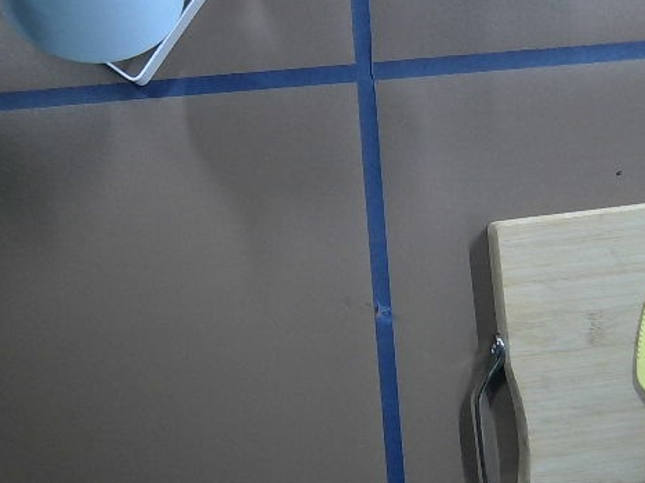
Let me know the depth of the surface at (x=547, y=373).
a. 13.6 inches b. 9.6 inches c. 27.3 inches d. 19.3 inches
Answer: a
distance camera the surface at (x=430, y=72)
a. 7.9 inches b. 44.4 inches c. 14.1 inches d. 25.0 inches
Answer: c
If I drew a straight line from the surface at (x=470, y=35) to the surface at (x=457, y=275), how long would it be?
a. 5.2 inches b. 2.7 inches c. 10.0 inches d. 1.4 inches
Answer: a
